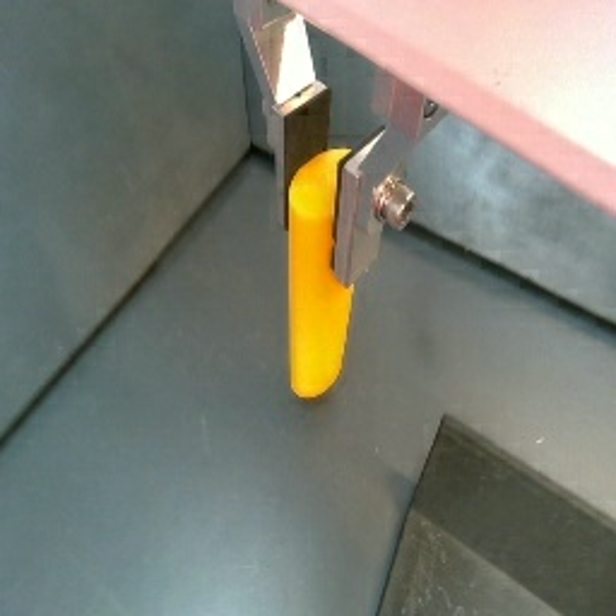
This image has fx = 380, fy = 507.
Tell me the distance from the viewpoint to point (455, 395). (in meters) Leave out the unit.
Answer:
0.230
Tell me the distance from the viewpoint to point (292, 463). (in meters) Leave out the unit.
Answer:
0.211
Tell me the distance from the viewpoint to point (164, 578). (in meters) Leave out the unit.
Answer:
0.184
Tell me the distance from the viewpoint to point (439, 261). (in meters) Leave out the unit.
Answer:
0.281
